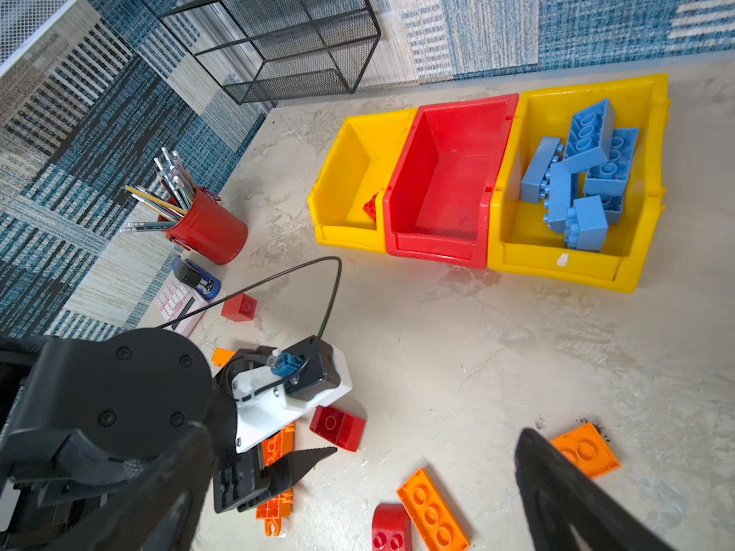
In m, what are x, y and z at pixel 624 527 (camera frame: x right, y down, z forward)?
(0.050, 0.046, 0.061)

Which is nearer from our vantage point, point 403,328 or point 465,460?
point 465,460

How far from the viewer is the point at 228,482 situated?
0.787 feet

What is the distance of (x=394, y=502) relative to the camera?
306 mm

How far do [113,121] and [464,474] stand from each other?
795mm

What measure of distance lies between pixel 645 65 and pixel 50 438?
0.633 metres

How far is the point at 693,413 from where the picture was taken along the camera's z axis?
0.797ft

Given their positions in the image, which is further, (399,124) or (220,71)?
(220,71)

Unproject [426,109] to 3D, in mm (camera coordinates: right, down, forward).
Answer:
(75, -197, 394)

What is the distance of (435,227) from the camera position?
1.348ft

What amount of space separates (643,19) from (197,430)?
57.8cm

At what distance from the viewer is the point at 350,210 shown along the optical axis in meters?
0.498

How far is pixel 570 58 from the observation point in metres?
0.439

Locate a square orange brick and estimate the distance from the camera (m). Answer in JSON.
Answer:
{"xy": [584, 450], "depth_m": 0.254}

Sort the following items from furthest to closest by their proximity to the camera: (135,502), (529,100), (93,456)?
(529,100) → (93,456) → (135,502)

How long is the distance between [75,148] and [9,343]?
584 millimetres

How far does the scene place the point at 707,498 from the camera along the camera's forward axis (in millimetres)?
223

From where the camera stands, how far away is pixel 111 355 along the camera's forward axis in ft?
0.480
